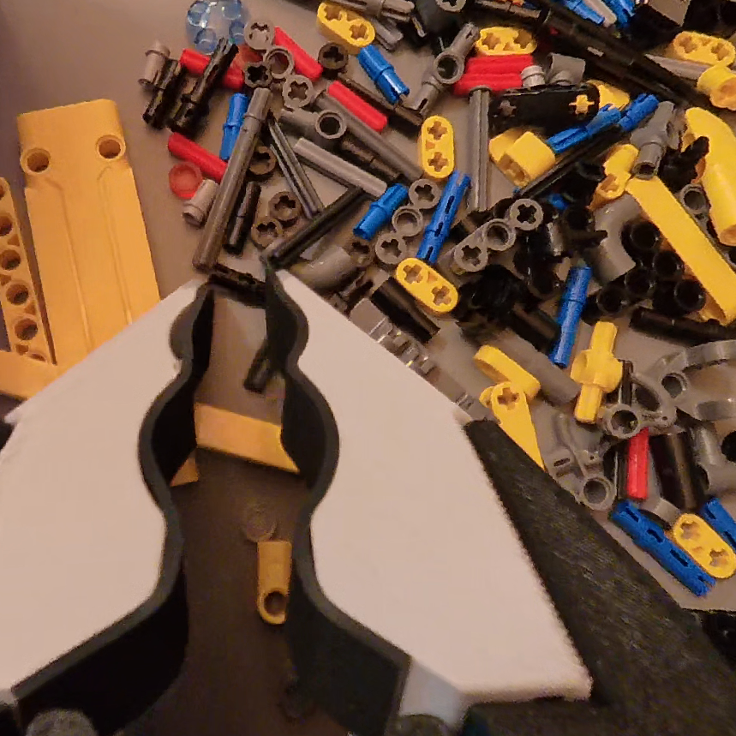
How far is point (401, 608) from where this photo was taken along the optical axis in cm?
7.3

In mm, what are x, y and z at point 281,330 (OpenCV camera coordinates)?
(-18, -7, 128)

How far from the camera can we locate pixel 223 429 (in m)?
0.135

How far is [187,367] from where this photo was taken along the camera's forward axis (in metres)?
0.104

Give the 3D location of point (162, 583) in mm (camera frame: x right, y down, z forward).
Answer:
(-22, 23, 70)

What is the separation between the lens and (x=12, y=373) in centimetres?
13.1

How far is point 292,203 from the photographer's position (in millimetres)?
158

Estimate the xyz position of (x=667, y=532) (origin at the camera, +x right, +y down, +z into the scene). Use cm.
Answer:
(6.2, 3.6, 16.4)

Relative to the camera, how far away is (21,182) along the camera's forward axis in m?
0.148

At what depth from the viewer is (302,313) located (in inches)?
4.74

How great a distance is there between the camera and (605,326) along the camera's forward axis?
0.542 feet

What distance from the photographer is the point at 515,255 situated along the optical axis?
0.552 ft
